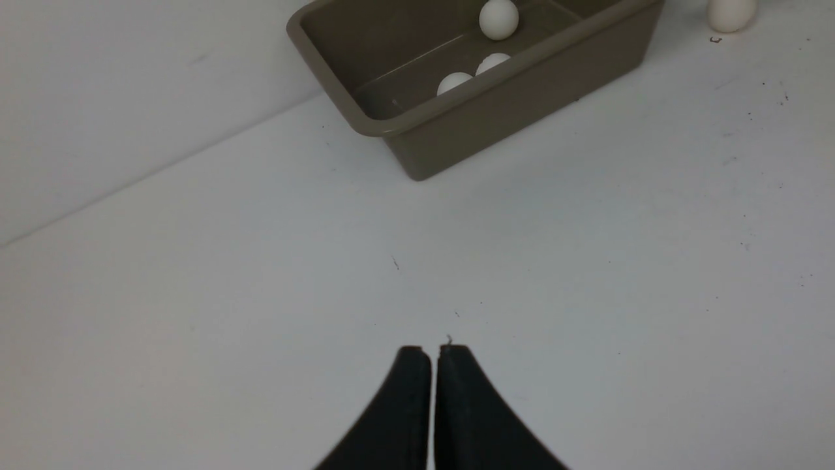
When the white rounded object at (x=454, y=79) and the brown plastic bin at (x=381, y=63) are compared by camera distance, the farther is the brown plastic bin.
